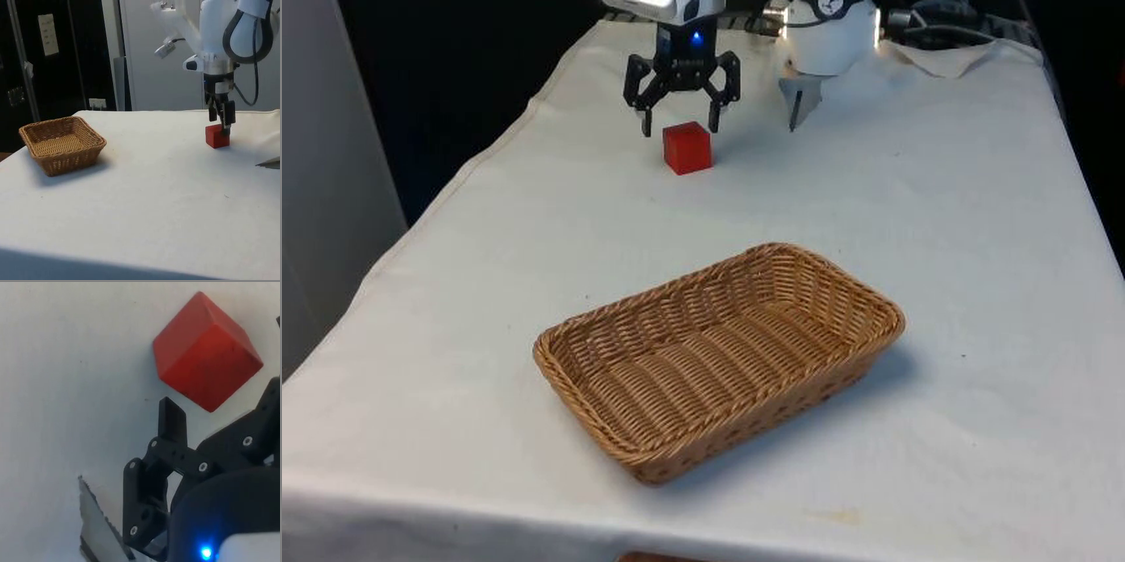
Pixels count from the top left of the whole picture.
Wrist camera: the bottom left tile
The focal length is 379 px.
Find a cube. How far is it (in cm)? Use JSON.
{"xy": [206, 350], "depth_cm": 22.8}
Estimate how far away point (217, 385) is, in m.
0.246
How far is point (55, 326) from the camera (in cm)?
25.8
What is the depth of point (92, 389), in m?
0.293
